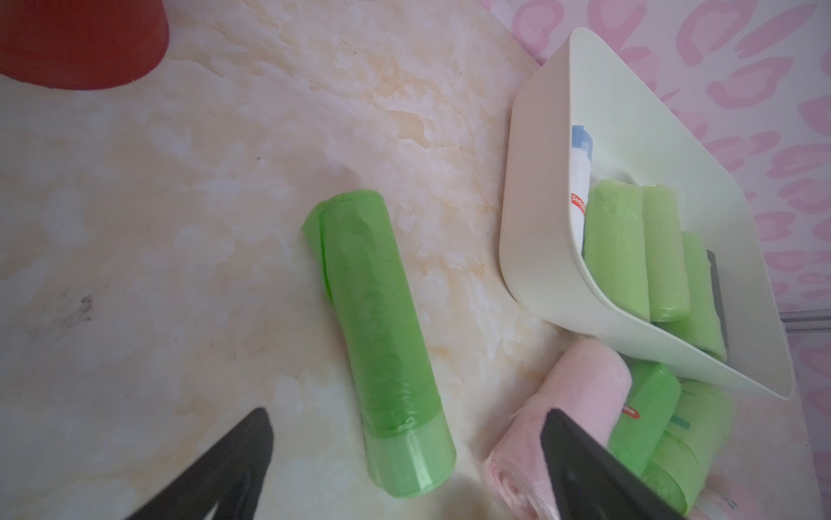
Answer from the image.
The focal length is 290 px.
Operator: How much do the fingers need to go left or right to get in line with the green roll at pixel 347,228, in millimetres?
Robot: It comes to 31 millimetres to the left.
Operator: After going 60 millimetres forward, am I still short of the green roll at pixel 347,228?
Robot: Yes
